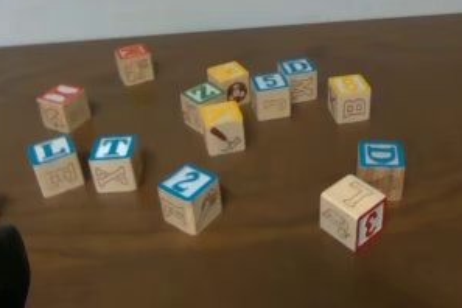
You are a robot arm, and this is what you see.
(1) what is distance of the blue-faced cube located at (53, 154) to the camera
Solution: 362 mm
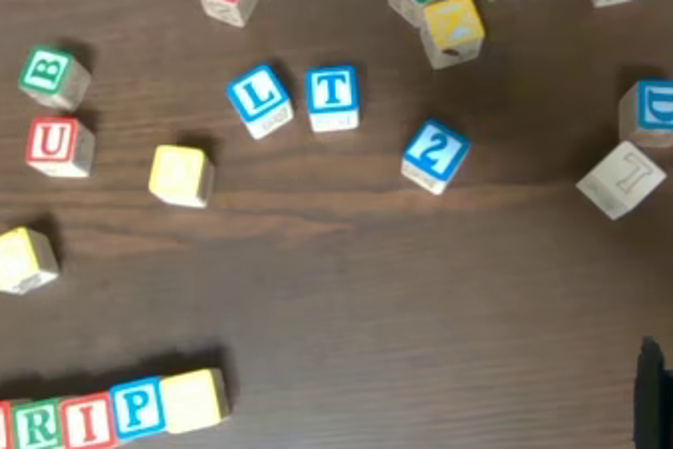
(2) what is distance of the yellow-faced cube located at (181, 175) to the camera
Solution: 390 mm
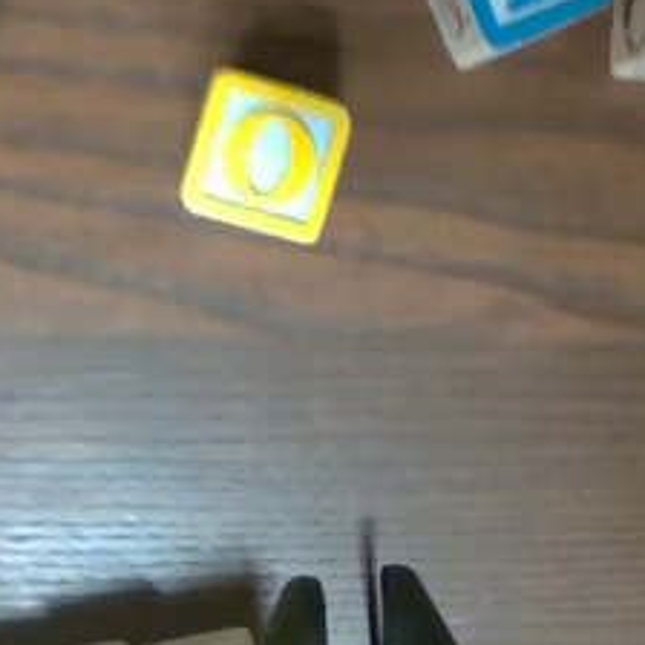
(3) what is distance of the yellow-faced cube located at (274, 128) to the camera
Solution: 192 mm
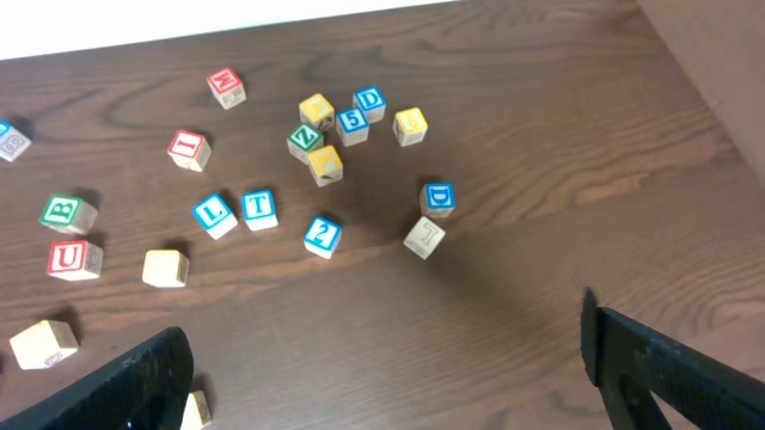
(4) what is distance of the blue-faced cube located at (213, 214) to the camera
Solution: 389 mm
